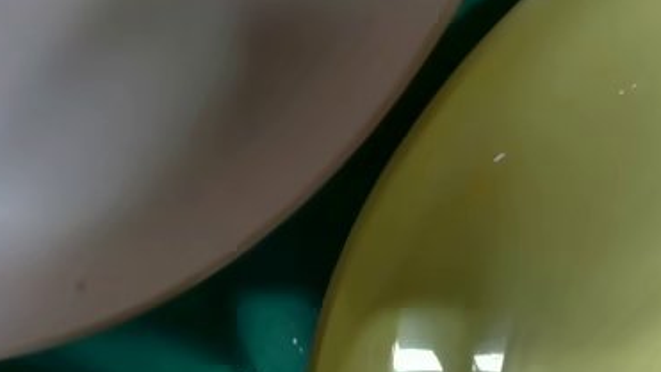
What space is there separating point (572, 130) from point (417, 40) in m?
0.032

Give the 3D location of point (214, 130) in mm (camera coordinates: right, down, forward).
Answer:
(-18, -8, 92)

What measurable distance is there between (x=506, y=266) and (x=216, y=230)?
0.050 meters

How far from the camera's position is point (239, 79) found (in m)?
0.091

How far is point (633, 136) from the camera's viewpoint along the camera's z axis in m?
0.096

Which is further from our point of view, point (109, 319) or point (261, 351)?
point (261, 351)

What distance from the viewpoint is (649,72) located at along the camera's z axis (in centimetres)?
9.3

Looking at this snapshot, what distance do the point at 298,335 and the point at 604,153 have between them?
63 millimetres

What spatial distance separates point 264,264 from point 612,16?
0.070 metres

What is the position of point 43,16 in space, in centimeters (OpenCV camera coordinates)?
(-4.3, -2.5, 9.1)

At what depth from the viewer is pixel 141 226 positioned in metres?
0.093

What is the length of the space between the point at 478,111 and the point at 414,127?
0.011 metres

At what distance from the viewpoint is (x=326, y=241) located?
4.03 inches

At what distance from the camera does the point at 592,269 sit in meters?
0.101

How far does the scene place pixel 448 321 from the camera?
10.3cm

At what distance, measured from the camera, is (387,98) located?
0.276 ft

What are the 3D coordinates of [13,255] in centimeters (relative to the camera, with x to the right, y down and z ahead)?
(-5.1, 1.1, 9.4)

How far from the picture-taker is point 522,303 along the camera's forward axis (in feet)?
0.335
